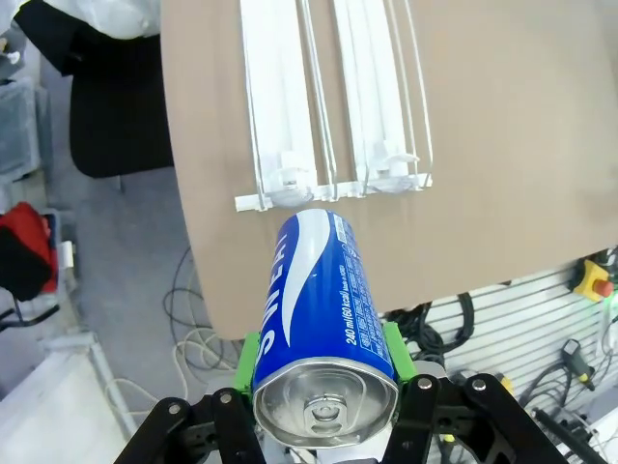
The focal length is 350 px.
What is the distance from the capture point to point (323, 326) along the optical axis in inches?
4.57

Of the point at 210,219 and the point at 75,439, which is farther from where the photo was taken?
the point at 75,439

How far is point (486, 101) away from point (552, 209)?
20.5 cm

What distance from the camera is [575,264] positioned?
648 millimetres

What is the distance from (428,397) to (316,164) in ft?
1.148

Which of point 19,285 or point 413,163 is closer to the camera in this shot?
point 413,163

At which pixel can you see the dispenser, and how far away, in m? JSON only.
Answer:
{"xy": [371, 106], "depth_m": 0.402}

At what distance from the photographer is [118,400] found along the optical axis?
1.375 metres

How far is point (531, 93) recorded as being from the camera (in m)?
0.424

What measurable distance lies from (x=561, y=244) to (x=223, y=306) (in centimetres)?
53.8

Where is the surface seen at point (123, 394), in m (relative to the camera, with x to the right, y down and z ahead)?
(-0.920, 0.690, 1.395)

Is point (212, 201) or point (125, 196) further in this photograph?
point (125, 196)

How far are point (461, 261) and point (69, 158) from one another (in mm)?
1484

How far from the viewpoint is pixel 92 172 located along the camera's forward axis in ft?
2.742

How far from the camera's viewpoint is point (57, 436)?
2.975ft

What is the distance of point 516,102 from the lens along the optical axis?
0.425 meters

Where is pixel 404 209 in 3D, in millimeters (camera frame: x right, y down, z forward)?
(114, -53, 439)

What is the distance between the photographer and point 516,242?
470mm
